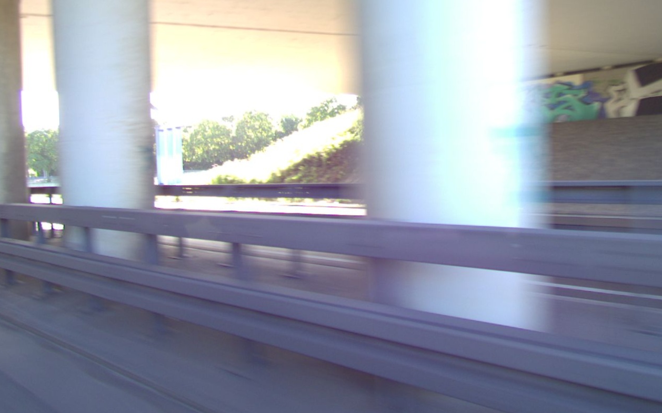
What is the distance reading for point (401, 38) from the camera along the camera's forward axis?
319 centimetres

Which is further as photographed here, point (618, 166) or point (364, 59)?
point (618, 166)

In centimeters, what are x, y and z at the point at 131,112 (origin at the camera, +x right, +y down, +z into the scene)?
(-260, -120, 679)

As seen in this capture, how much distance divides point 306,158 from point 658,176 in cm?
2930

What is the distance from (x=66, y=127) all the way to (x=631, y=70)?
24430mm

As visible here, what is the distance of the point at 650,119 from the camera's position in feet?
72.5

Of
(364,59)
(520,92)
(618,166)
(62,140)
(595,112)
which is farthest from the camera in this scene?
(520,92)

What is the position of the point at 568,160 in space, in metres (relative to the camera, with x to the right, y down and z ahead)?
(10.06, -1.90, 22.12)

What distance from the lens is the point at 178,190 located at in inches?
330

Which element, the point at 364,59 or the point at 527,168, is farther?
the point at 527,168

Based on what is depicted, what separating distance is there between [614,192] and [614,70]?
299 inches

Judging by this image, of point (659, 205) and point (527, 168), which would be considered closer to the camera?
point (659, 205)

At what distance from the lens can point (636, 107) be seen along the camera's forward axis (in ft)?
77.0

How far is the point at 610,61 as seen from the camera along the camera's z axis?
2364cm

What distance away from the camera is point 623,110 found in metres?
23.8

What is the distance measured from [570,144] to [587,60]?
12.5 ft

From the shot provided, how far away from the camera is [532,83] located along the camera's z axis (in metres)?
26.4

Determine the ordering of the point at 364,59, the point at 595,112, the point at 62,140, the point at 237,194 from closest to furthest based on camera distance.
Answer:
the point at 364,59 < the point at 62,140 < the point at 237,194 < the point at 595,112

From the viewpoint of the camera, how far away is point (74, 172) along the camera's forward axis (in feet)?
21.8

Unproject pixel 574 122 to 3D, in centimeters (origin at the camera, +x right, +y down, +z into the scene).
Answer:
(1137, -384, 2427)

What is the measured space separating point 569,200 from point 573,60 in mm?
6897

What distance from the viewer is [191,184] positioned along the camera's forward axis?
8.43m

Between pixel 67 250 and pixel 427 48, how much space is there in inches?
351
